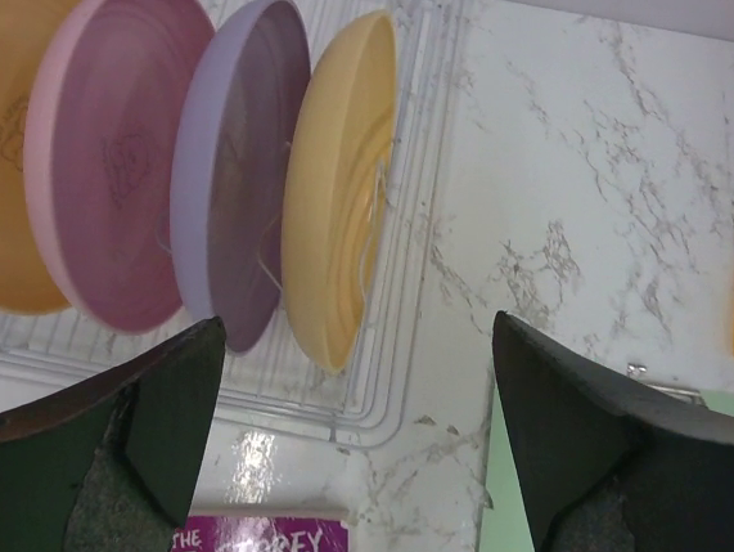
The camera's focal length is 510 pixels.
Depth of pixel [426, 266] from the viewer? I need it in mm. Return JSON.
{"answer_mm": 396}
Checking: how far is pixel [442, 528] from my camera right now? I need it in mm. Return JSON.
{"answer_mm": 346}
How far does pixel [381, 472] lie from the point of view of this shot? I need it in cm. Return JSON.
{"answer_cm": 35.3}
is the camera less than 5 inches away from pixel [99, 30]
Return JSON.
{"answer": false}
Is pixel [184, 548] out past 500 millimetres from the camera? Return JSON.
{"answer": false}
